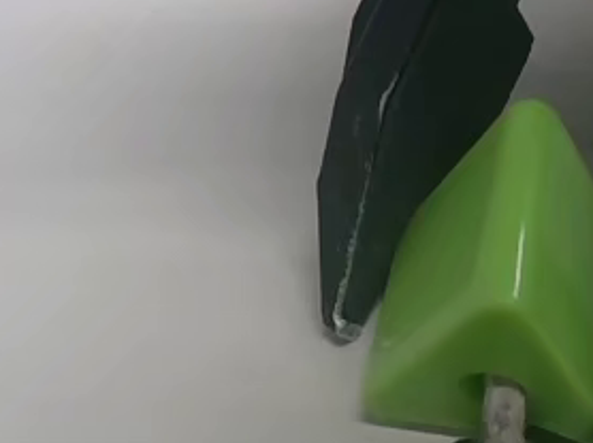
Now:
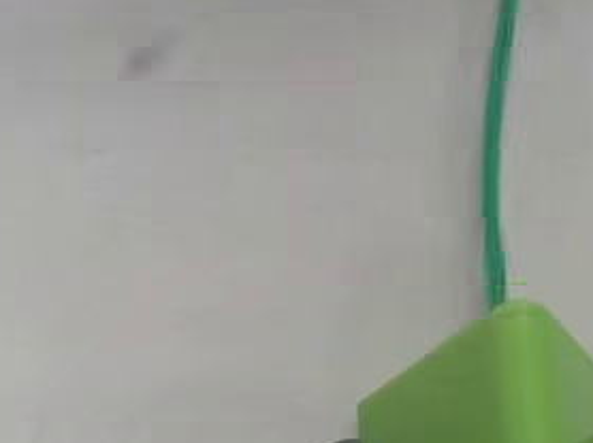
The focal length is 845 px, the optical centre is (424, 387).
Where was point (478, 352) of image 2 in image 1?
moved
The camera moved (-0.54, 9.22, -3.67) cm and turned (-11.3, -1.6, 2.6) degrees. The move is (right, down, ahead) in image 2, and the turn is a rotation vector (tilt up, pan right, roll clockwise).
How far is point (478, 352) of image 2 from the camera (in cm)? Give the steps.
Match in image 1: it moved, so can't triangulate
Depth by eye ≈ 8.7 cm
